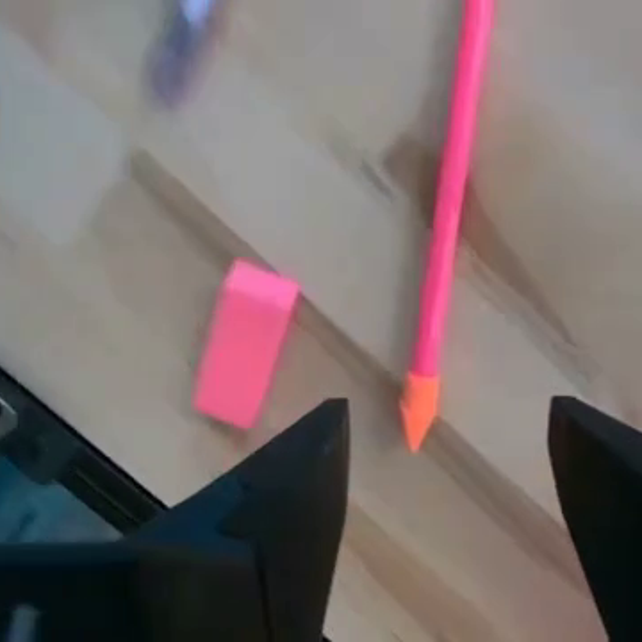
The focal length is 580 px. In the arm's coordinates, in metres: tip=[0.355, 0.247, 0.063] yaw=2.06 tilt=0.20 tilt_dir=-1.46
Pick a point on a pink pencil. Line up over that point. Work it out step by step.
Pink pencil: at (423, 377)
Where the gripper would land: (479, 323)
Gap right in the picture: about -0.016 m
Gap up in the picture: about -0.015 m
Picture right, in the arm's axes = (cos(yaw), sin(yaw)) = (cos(2.06), sin(2.06)) = (-0.470, 0.883)
Picture up, in the arm's axes = (-sin(yaw), cos(yaw)) = (-0.883, -0.470)
Move = gap right * picture right + gap up * picture up = -0.016 * (-0.470, 0.883) + (-0.015) * (-0.883, -0.470) = (0.021, -0.007) m
Target = tip + move = (0.355, 0.247) + (0.021, -0.007) = (0.376, 0.240) m
Distance to move = sqrt(0.021^2 + (-0.007)^2) = 0.022 m
Lined up to begin with (within 0.02 m)? 0.022 >= 0.02, so no
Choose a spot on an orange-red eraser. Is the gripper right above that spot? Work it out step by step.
Orange-red eraser: at (257, 302)
Where the gripper would land: (479, 323)
Gap right in the picture: about -0.066 m
Gap up in the picture: about 0.006 m
Picture right, in the arm's axes = (cos(yaw), sin(yaw)) = (cos(2.06), sin(2.06)) = (-0.470, 0.883)
Picture up, in the arm's axes = (-sin(yaw), cos(yaw)) = (-0.883, -0.470)
Move = gap right * picture right + gap up * picture up = -0.066 * (-0.470, 0.883) + 0.006 * (-0.883, -0.470) = (0.026, -0.061) m
Target = tip + move = (0.355, 0.247) + (0.026, -0.061) = (0.381, 0.186) m
Distance to move = sqrt(0.026^2 + (-0.061)^2) = 0.066 m
Lined up (within 0.02 m)? 0.066 >= 0.02, so no
